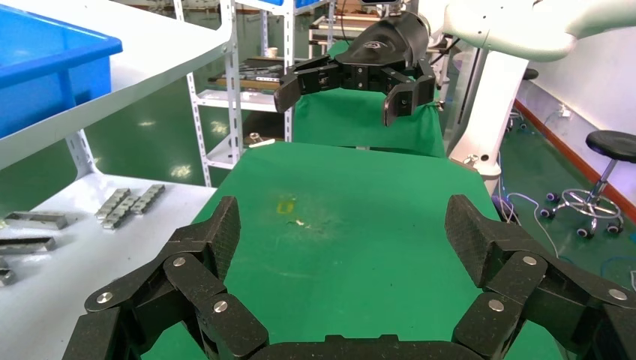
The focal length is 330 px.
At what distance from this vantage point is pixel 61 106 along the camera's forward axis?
0.344 metres

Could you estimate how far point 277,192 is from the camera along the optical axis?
68.1 centimetres

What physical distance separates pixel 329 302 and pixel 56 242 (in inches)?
23.25

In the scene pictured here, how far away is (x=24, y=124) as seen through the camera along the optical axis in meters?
0.314

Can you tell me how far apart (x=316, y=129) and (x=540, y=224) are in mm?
1597

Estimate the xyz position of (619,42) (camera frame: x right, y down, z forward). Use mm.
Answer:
(2150, -1012, 2318)

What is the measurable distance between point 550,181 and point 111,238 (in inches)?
108.74

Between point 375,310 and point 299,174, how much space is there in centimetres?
36.7

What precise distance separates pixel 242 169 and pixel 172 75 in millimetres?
272

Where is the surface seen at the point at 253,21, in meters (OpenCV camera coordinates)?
(-0.912, -2.286, 4.561)

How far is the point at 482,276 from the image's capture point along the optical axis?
0.409 feet

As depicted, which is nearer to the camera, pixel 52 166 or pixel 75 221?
pixel 75 221

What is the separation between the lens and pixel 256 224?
1.958 ft

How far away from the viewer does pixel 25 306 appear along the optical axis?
0.544 metres

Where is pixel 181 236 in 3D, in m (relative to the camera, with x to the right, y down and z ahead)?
(-0.051, 0.020, 0.122)

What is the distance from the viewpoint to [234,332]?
0.260 ft

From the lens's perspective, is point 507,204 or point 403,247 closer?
point 403,247

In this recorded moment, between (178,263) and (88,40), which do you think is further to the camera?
(88,40)

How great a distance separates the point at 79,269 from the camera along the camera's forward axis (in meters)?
0.612

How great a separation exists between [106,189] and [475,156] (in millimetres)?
1647

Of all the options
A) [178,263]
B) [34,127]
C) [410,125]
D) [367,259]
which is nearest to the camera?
[178,263]

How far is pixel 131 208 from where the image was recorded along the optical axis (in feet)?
2.507

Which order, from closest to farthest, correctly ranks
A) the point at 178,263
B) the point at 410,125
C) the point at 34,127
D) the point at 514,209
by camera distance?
the point at 178,263 → the point at 34,127 → the point at 410,125 → the point at 514,209
